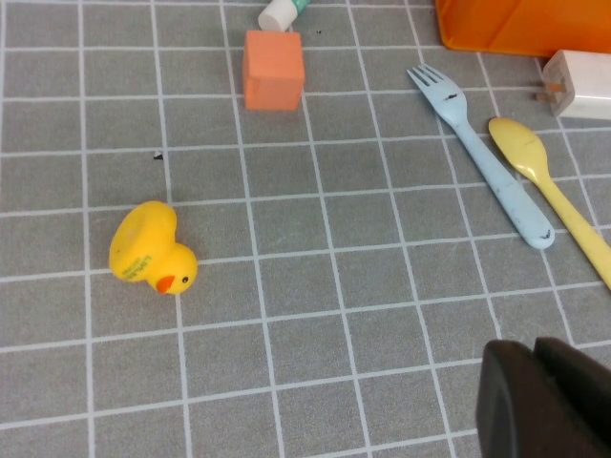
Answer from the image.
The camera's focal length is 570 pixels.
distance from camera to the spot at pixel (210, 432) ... 319 mm
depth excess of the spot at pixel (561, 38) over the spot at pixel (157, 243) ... 125 mm
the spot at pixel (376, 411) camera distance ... 339 mm
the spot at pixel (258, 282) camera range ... 355 mm
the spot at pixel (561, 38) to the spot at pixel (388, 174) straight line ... 175 mm
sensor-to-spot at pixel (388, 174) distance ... 401 mm
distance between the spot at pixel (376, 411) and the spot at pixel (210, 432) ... 96 mm
